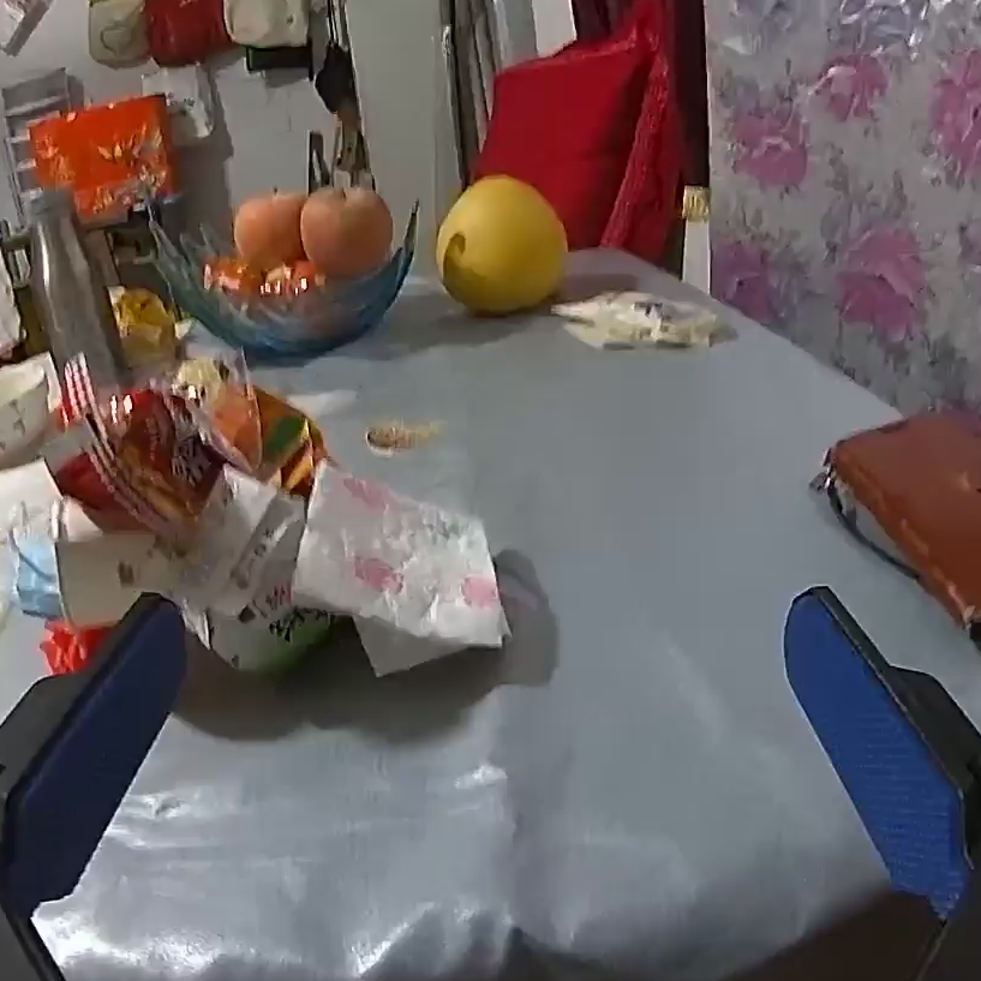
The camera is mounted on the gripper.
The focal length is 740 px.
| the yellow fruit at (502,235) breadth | 131 mm |
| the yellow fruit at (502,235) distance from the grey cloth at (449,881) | 588 mm |
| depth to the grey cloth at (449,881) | 216 mm |
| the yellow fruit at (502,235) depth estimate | 709 mm |
